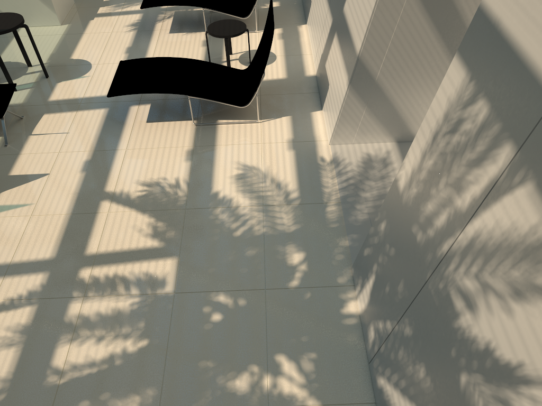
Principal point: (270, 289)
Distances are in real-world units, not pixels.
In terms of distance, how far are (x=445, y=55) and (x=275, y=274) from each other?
9.49ft

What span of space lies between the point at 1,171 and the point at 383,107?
4460 millimetres

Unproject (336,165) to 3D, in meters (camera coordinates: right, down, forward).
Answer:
(0.75, -1.41, 5.27)

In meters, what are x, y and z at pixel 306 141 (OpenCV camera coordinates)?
(0.43, -1.78, 5.58)

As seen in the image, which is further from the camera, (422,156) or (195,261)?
(195,261)

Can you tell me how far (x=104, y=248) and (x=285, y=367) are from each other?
223cm

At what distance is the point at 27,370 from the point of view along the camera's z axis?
3715 millimetres

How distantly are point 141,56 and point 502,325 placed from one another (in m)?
6.99

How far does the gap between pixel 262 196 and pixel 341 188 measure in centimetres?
86

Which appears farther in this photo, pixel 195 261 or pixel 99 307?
pixel 195 261

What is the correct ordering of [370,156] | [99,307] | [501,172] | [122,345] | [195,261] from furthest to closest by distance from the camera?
[370,156], [195,261], [99,307], [122,345], [501,172]

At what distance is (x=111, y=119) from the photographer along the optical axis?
6028 mm

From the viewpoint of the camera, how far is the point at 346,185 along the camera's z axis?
504cm

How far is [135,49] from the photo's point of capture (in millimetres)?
7284

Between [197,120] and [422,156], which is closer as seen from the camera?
[422,156]

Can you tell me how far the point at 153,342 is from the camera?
151 inches

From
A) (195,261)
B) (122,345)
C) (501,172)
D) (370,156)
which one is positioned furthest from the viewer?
(370,156)

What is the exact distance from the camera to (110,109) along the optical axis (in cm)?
619

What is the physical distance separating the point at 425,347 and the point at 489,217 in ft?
2.88

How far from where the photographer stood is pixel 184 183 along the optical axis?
514 centimetres

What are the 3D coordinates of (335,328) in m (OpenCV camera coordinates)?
(0.54, 0.33, 3.87)

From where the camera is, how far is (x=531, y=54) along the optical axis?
2108 millimetres

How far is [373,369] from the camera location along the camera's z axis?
11.6ft
